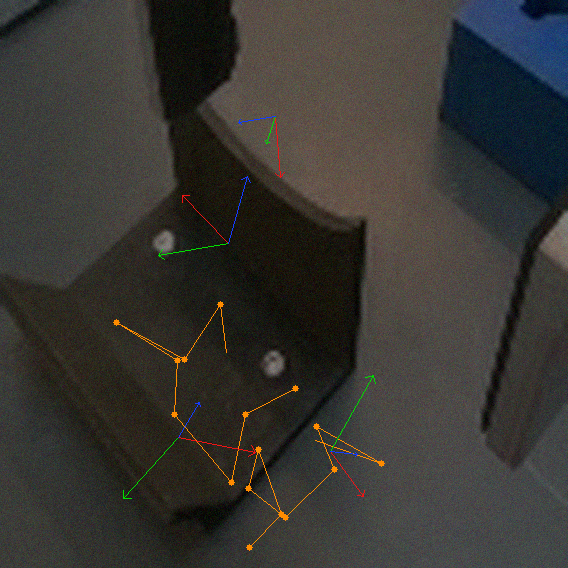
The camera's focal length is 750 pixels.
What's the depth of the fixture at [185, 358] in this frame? 34 centimetres
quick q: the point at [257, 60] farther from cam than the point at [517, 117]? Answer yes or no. yes
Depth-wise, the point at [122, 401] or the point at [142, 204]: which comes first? the point at [122, 401]
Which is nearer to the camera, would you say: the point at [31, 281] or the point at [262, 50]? the point at [31, 281]
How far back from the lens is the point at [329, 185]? 40 centimetres
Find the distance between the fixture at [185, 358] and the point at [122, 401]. 4 centimetres
